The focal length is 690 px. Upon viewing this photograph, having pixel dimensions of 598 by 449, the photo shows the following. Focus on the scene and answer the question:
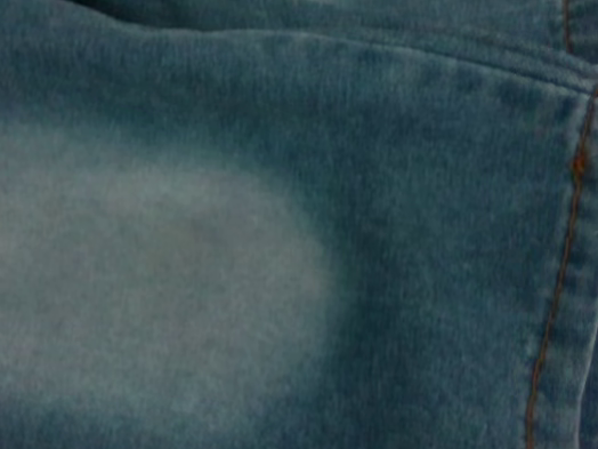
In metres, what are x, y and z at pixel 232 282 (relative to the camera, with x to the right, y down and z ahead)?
(-0.021, 0.018, 0.217)

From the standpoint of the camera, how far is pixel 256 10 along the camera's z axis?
0.758 ft

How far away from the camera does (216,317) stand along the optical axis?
0.213 m

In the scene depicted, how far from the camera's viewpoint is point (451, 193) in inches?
8.55

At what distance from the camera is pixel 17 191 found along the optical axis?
0.226 metres

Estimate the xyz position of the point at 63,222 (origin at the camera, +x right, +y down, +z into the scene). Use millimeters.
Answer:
(-76, -1, 224)

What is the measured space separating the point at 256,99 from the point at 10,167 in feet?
0.273

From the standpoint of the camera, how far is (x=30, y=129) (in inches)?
8.92

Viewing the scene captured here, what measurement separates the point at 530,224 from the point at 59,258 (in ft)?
0.484

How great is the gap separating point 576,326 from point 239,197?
0.362 feet

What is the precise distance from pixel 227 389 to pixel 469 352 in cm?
7.3

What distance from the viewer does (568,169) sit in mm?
213

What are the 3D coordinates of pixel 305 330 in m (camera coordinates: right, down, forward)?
(0.002, 0.033, 0.211)

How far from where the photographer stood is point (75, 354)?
21.1 centimetres

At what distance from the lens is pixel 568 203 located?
213 mm

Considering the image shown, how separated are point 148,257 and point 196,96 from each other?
0.175ft

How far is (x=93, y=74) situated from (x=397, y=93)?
9.6 cm

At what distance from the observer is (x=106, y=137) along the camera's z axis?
22.6 cm
